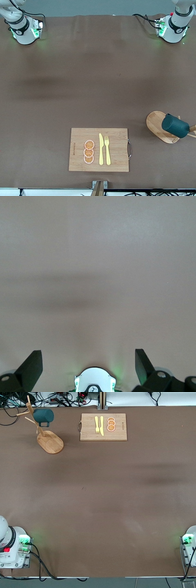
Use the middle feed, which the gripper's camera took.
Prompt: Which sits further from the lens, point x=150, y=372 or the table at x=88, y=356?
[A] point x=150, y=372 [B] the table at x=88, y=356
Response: B

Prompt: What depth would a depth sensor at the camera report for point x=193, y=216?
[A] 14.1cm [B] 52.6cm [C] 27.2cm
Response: B

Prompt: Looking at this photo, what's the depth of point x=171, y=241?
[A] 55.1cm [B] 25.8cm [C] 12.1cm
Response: A

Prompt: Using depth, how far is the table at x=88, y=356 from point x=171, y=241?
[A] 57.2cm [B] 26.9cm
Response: A

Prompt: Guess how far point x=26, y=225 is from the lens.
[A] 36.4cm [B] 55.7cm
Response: B

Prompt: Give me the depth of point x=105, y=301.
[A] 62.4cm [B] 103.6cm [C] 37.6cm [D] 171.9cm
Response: A

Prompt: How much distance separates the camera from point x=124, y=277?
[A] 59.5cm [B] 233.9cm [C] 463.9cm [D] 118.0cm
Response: A

